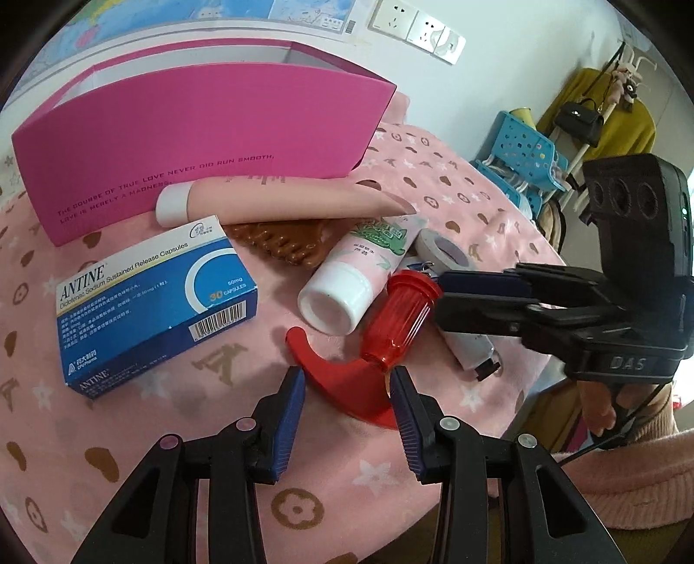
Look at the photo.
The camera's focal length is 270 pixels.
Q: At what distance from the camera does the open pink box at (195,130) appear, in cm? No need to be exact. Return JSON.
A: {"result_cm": 12}
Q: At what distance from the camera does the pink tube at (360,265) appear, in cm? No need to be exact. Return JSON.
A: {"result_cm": 14}
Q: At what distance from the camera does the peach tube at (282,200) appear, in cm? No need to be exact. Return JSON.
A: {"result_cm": 14}
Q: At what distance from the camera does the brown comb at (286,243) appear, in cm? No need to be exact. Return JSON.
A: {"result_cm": 16}
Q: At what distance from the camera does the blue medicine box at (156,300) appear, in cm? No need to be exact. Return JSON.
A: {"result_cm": 10}
